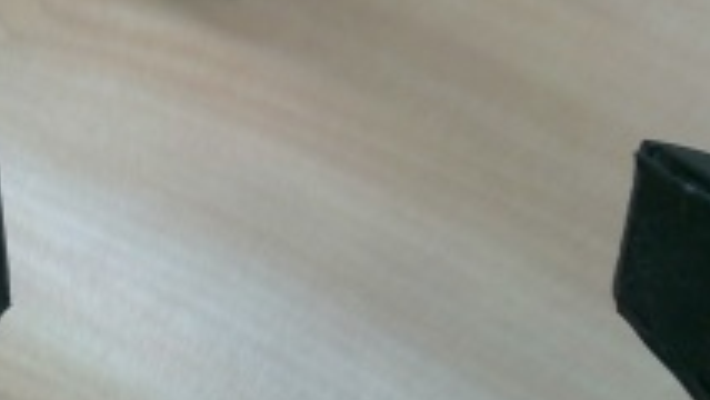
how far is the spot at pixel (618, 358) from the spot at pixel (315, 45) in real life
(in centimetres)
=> I'd say 12.0cm.
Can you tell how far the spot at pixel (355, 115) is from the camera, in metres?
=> 0.213m from the camera.
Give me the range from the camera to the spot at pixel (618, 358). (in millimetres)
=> About 188mm from the camera.
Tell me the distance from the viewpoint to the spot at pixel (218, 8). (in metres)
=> About 0.229m from the camera.
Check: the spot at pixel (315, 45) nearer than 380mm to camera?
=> yes
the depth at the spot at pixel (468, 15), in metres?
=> I'd say 0.239m.
